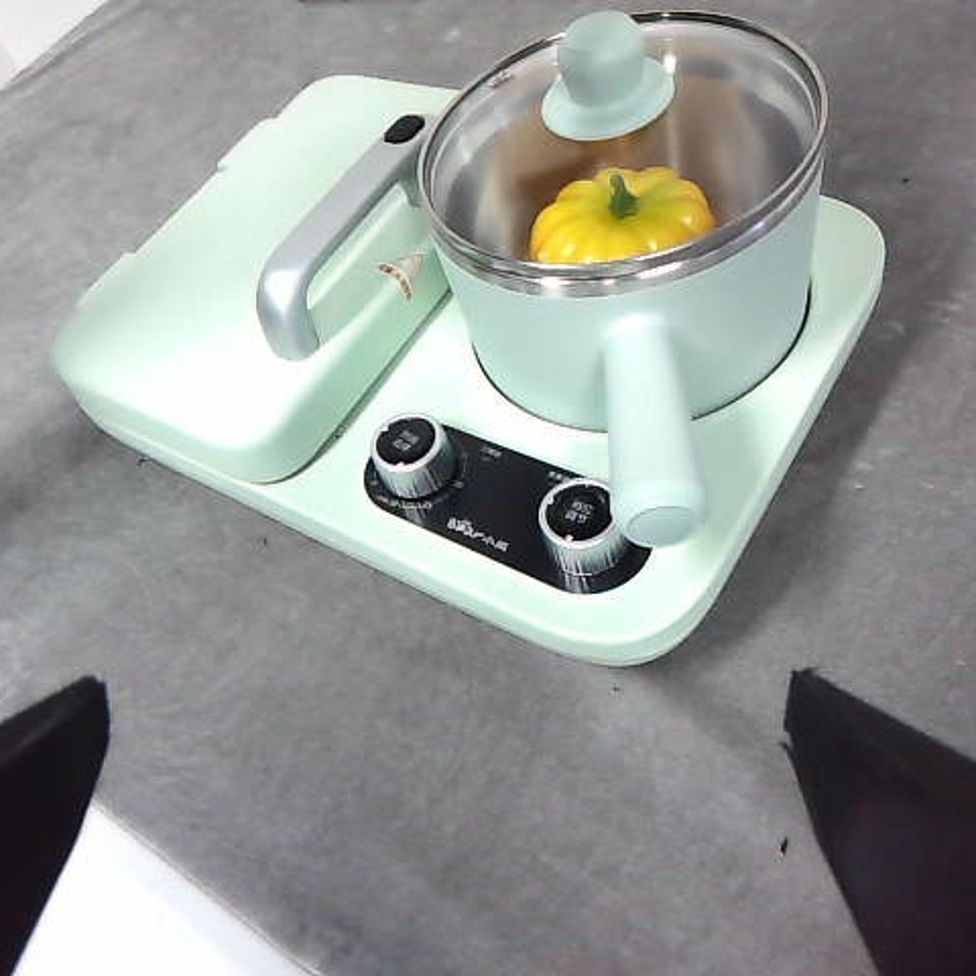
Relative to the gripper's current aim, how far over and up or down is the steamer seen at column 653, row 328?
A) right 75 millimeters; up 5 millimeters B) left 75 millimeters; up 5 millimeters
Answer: A
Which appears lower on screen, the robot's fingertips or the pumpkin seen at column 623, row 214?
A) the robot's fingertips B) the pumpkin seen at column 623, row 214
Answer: A
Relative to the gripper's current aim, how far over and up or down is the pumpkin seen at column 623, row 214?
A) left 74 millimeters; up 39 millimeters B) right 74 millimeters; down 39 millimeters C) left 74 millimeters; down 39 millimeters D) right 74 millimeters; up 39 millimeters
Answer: D
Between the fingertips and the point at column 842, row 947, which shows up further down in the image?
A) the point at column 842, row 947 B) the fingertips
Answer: A
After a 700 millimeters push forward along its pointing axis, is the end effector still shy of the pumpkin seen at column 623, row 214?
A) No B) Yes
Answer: A
